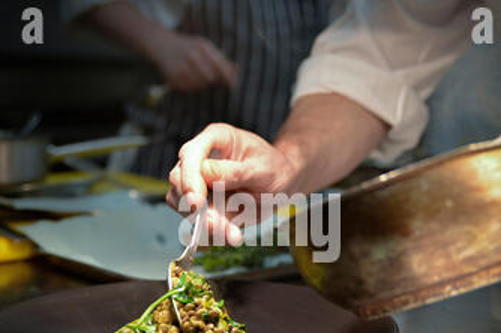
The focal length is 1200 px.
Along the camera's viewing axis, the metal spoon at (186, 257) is 95.6 centimetres out.
